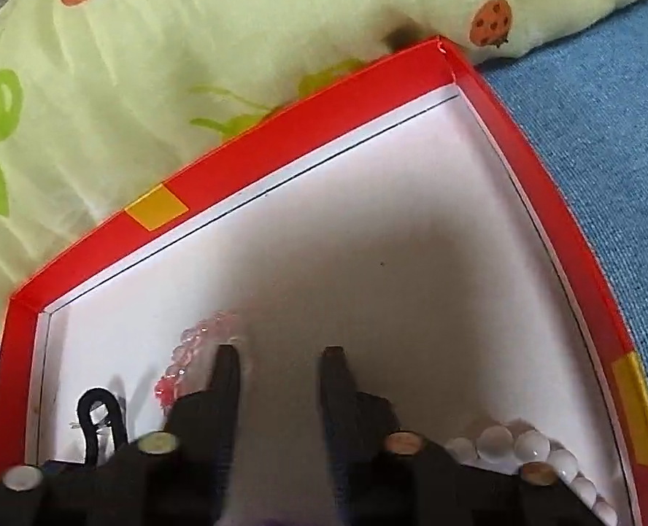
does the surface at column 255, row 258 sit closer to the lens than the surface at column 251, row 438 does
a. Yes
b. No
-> b
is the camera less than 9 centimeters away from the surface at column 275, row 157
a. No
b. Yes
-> a
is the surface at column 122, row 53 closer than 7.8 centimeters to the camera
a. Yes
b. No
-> b
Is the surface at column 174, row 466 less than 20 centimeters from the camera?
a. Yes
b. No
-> a
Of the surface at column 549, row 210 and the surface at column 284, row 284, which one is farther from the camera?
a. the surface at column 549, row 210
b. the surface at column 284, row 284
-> b
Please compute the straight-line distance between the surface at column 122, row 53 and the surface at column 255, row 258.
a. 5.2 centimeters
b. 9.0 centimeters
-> b
